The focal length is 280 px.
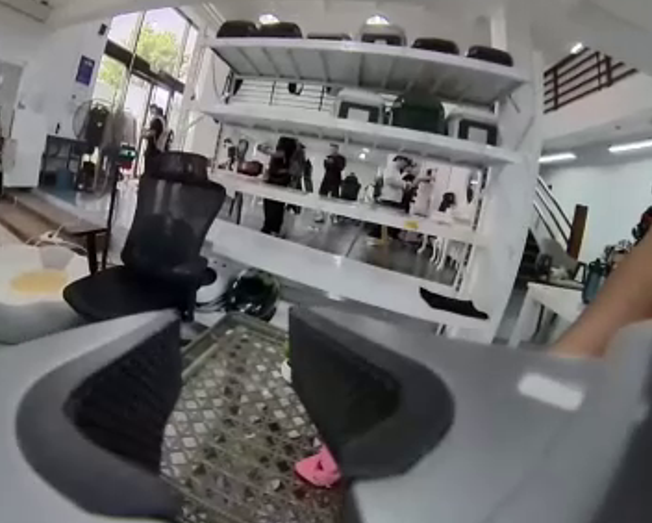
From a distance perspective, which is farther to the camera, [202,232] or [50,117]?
[50,117]

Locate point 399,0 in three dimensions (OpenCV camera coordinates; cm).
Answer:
(73.2, -187.3, 161.3)

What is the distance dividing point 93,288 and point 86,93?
4.125 m

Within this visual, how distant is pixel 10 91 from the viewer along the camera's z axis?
1415 millimetres

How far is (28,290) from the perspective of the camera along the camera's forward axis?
1.008 meters

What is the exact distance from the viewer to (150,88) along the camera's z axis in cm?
428.3

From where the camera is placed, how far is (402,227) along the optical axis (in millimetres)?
1405

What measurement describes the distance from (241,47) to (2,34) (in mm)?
3500

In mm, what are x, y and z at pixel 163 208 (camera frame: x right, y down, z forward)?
(-827, -244, 1263)

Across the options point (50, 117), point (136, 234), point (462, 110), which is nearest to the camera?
point (136, 234)

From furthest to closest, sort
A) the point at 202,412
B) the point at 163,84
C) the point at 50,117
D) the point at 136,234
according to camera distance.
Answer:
1. the point at 163,84
2. the point at 50,117
3. the point at 136,234
4. the point at 202,412

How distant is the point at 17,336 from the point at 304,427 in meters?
1.430

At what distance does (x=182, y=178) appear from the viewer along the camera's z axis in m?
1.276

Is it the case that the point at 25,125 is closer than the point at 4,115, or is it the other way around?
the point at 4,115

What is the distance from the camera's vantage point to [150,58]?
3.925m

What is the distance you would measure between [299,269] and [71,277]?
1428mm

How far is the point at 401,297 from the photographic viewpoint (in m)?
1.603

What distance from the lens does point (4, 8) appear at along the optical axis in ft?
2.835

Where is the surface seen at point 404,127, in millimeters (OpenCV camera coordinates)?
(464, -695, 1451)

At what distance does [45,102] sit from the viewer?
6.765 feet

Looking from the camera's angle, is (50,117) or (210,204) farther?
(50,117)

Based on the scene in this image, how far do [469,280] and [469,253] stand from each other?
191 millimetres

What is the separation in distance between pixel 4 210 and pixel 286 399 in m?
3.563
